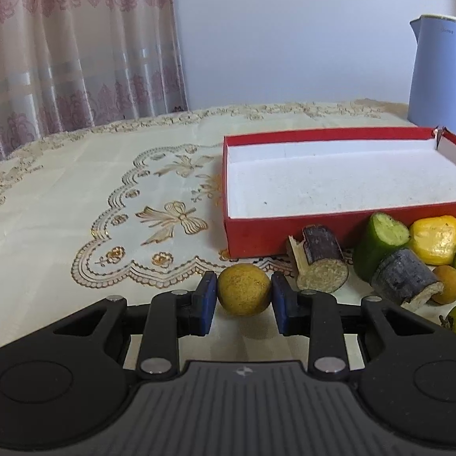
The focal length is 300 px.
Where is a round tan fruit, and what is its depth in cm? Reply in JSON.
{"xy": [245, 291], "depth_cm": 13.1}
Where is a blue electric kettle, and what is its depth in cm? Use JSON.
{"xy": [445, 96], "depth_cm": 42.4}
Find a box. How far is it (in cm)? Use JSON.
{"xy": [290, 180], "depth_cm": 31.0}
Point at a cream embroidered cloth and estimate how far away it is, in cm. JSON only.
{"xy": [86, 216], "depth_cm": 28.0}
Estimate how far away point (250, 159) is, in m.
0.361
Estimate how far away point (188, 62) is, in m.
1.221
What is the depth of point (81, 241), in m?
0.244
